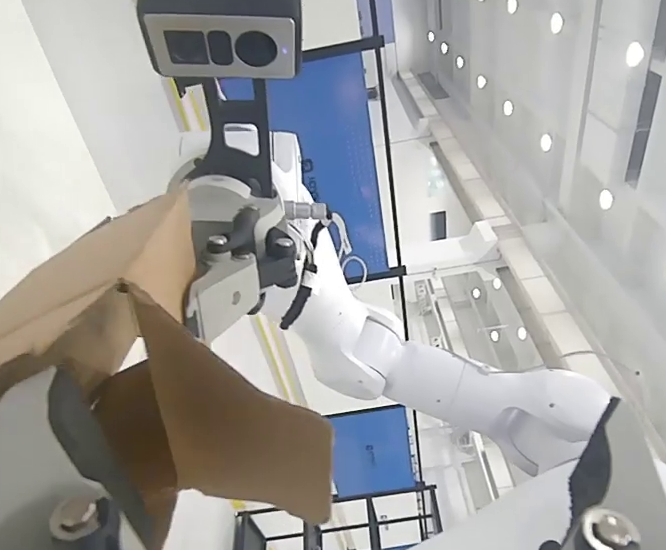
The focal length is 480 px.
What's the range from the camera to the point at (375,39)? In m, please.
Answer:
It's roughly 2.891m from the lens.
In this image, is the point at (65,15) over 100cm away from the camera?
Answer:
yes
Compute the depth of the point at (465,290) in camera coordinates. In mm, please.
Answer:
Around 6591mm.
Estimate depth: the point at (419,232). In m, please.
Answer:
Somewhere near 6.698m.
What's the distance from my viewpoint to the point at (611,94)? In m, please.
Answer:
Looks like 4.872m.
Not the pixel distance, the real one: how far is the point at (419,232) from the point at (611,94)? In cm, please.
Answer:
The distance is about 266.6cm.
